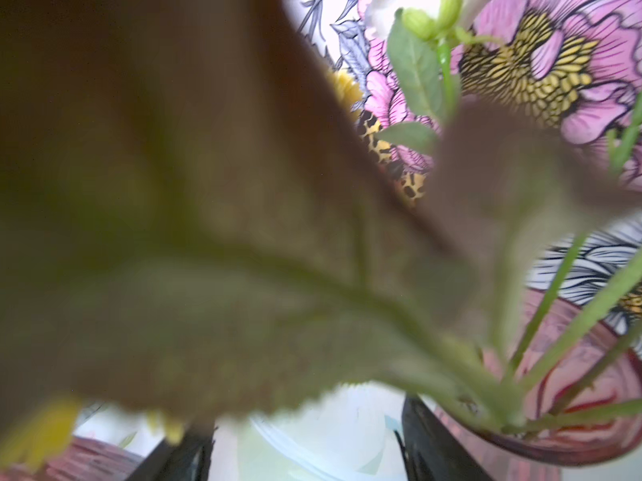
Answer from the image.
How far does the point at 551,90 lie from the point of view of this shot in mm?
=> Maybe 238 mm.
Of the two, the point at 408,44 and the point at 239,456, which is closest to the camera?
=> That would be the point at 408,44.
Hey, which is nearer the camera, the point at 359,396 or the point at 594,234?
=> Looks like the point at 594,234.
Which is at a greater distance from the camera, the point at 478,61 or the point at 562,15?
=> My answer is the point at 478,61.
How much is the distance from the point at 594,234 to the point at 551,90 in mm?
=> The distance is about 131 mm.
